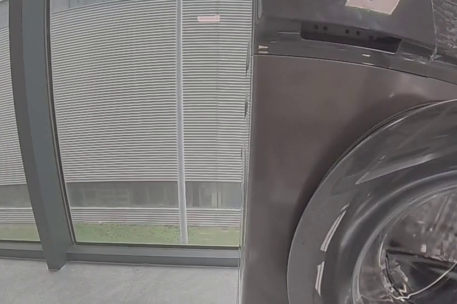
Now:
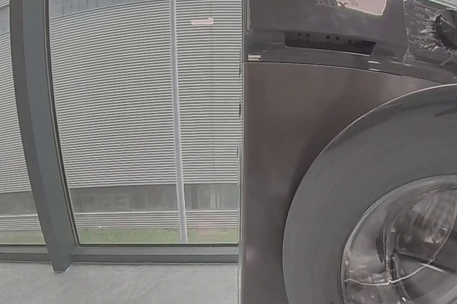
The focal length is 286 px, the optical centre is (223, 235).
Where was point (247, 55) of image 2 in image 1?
[257, 48]
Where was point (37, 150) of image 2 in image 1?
[35, 144]
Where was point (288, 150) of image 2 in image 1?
[299, 154]
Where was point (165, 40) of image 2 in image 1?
[171, 35]
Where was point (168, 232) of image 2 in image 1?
[168, 229]
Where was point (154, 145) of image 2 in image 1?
[156, 143]
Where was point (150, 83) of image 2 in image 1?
[153, 78]
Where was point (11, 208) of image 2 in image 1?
[12, 200]
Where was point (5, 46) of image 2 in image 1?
[6, 36]
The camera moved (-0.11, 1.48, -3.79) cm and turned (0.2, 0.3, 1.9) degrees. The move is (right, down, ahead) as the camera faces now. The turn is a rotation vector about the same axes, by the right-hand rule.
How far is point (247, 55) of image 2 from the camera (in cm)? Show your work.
In image 1: (257, 48)
Lens distortion: too large to triangulate
Depth ≈ 32.8 cm
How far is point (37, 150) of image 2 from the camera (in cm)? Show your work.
In image 1: (35, 144)
Lens distortion: too large to triangulate
Depth ≈ 98.3 cm
